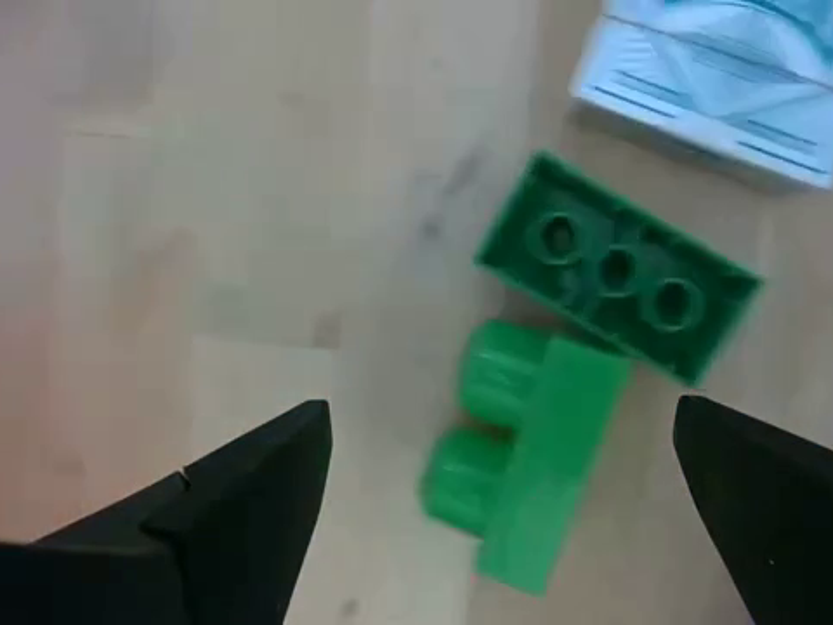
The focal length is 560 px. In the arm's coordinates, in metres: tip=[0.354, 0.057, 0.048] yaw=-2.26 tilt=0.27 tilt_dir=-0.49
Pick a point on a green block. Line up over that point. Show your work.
Green block: at (606, 263)
Where the gripper would land: (495, 386)
Error right in the image: about 0.027 m
Error up in the image: about 0.030 m
Image right, in the arm's axes = (cos(yaw), sin(yaw)) = (cos(-2.26), sin(-2.26)) = (-0.636, -0.772)
Image up, in the arm's axes = (-sin(yaw), cos(yaw)) = (0.772, -0.636)
Move = error right * image right + error up * image up = 0.027 * (-0.636, -0.772) + 0.030 * (0.772, -0.636) = (0.006, -0.040) m
Target = tip + move = (0.354, 0.057) + (0.006, -0.040) = (0.360, 0.017) m
Distance to move = sqrt(0.006^2 + (-0.040)^2) = 0.040 m
Lined up to begin with (within 0.02 m)? 0.040 >= 0.02, so no
